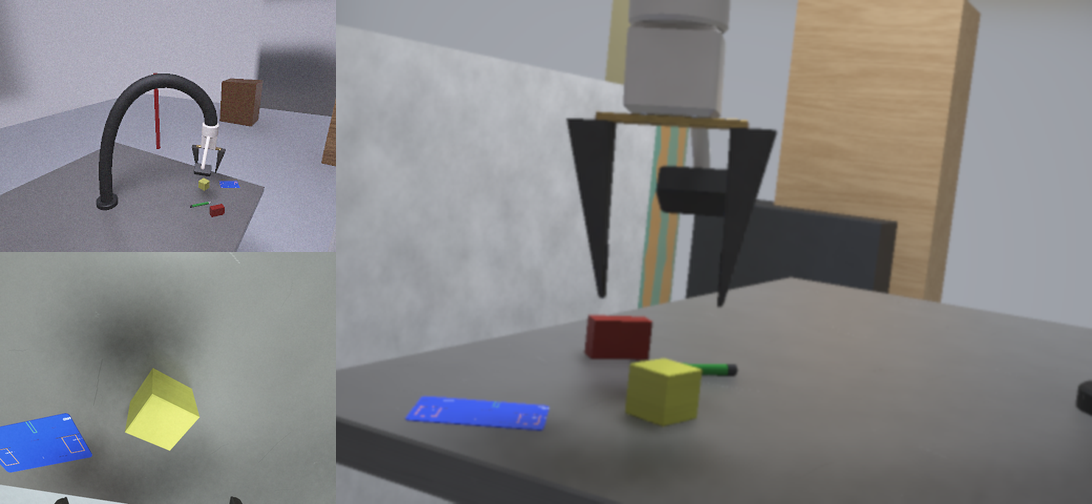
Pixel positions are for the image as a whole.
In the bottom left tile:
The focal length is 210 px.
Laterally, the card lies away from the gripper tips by 10.4 cm to the left.
